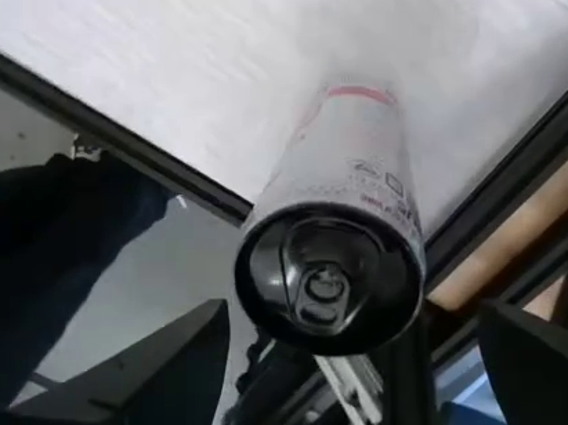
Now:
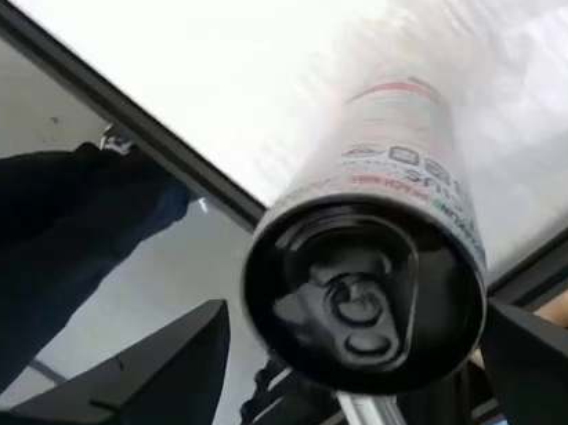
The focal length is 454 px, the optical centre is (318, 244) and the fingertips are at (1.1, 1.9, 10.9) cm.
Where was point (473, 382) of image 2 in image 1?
[431, 329]
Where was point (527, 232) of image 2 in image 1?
[450, 193]
